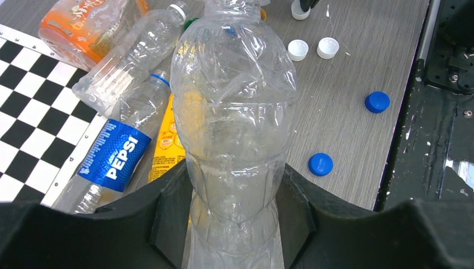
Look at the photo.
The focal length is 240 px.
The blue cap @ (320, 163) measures 3.0 cm across.
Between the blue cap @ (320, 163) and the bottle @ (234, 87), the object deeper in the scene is the blue cap.
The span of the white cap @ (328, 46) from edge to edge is 3.0 cm.
